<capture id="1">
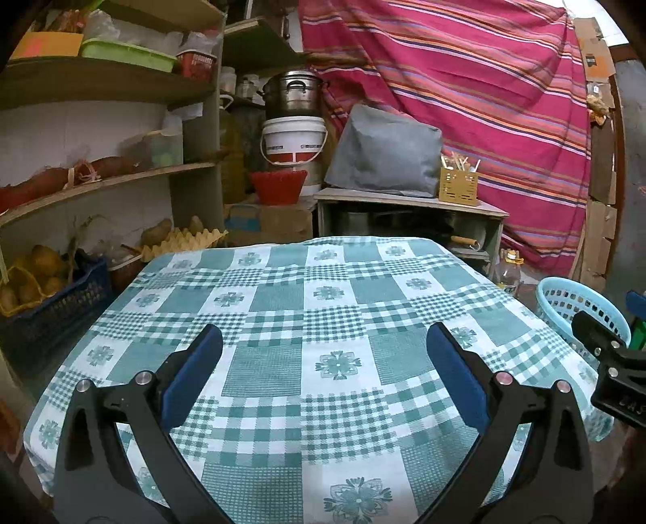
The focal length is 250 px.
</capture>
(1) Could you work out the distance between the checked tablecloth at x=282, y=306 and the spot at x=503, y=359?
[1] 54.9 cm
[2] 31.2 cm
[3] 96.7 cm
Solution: 2
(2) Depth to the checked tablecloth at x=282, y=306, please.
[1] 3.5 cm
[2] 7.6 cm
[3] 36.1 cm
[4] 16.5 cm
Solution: 3
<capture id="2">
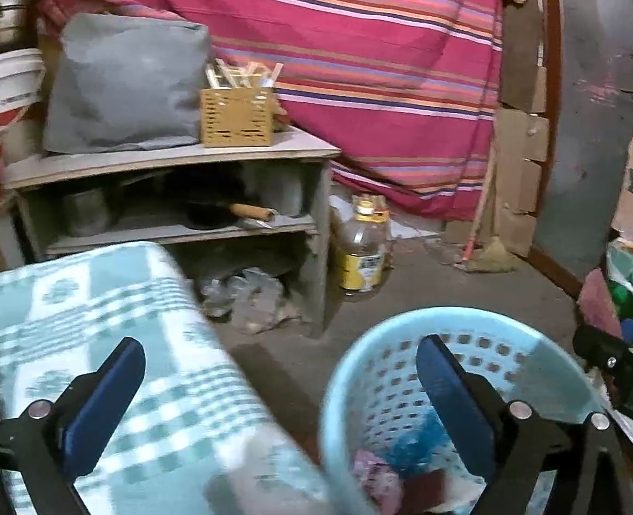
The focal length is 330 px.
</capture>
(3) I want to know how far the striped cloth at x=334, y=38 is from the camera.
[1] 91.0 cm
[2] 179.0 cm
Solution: 1
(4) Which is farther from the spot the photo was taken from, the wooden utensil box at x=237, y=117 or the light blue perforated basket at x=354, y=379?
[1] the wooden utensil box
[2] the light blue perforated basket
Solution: 1
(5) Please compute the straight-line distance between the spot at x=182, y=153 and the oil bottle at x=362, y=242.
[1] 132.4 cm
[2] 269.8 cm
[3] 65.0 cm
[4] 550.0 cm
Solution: 3
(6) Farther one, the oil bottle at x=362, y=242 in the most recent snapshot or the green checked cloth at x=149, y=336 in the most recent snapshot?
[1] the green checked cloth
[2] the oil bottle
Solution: 2
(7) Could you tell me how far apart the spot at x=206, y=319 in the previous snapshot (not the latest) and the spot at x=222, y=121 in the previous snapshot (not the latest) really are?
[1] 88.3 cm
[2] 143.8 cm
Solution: 1
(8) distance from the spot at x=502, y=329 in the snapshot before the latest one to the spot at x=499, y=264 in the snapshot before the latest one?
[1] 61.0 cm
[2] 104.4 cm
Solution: 2
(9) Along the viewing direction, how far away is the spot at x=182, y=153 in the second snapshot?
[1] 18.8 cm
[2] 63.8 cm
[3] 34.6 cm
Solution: 2
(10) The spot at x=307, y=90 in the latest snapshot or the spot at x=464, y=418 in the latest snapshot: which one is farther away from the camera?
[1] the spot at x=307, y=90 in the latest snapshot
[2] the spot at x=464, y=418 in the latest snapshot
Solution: 1
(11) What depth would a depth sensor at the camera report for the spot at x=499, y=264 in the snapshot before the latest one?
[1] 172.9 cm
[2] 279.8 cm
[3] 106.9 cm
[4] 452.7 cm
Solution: 3
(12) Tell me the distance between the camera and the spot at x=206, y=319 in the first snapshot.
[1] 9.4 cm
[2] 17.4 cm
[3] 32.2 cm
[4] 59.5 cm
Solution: 3
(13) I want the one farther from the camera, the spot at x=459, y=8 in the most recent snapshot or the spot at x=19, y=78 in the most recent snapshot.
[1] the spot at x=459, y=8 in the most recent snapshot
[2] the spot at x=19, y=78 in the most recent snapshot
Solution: 1
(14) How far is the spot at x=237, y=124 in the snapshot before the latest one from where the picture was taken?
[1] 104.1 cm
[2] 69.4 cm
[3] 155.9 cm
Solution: 1
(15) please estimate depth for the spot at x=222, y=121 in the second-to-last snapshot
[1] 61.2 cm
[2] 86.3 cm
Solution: 2
